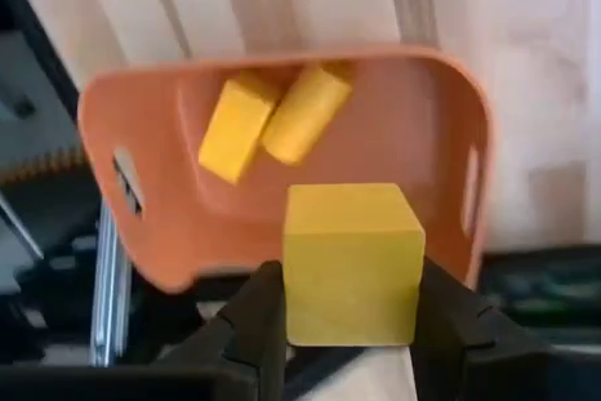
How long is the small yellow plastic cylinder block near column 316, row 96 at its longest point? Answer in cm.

around 6.3 centimetres

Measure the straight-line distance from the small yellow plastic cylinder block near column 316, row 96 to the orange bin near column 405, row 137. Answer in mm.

around 62 millimetres

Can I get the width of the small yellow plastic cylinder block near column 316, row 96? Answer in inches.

around 1.1 inches

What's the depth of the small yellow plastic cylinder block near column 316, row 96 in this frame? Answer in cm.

around 23.3 centimetres

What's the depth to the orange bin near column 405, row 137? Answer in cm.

around 25.4 centimetres

